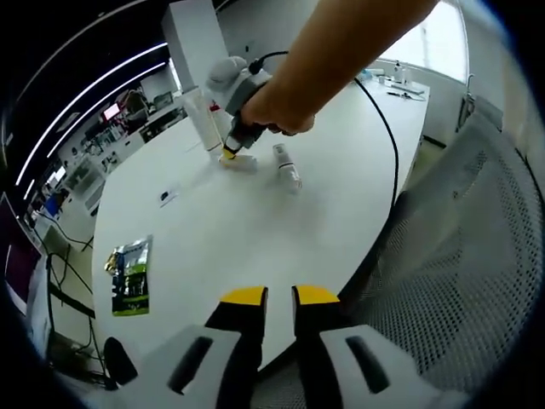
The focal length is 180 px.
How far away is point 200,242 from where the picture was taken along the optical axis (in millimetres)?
258

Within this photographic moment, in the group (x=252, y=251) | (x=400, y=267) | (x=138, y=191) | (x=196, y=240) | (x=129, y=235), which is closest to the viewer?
(x=400, y=267)

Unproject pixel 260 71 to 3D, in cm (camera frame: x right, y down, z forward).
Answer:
(-2.2, -18.6, 20.0)

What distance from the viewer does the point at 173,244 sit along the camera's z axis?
0.870 feet

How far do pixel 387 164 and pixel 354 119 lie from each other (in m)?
0.228

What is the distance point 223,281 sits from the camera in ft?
0.684

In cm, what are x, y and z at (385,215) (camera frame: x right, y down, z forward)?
(15.8, 1.5, 22.4)

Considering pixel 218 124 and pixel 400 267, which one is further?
pixel 218 124

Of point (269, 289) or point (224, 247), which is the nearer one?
point (269, 289)

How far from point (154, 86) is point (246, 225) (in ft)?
18.720

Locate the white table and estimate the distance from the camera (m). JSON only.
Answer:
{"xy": [255, 230], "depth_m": 0.254}

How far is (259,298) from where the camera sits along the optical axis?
3.56 inches

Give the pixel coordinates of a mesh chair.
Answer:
(460, 256)

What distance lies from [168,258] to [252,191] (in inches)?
7.38

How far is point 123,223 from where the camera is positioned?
1.124 feet

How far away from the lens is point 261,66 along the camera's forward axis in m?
0.187

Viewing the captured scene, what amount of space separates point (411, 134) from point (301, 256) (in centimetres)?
44.5

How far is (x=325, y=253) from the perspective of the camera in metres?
0.209

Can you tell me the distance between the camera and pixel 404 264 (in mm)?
161
